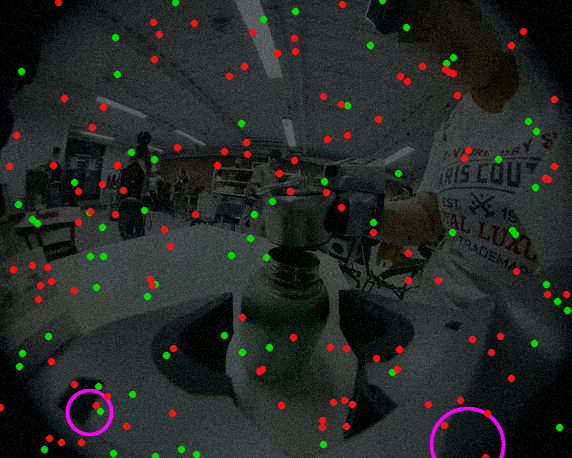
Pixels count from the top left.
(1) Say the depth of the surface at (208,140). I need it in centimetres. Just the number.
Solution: 383
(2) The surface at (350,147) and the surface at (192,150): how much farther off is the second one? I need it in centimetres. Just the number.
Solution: 77
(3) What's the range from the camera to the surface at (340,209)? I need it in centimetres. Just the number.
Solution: 8
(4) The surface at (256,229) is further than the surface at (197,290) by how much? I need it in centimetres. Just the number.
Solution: 166
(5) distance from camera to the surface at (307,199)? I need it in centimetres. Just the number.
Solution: 7
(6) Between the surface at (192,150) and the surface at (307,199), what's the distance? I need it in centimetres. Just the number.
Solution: 625
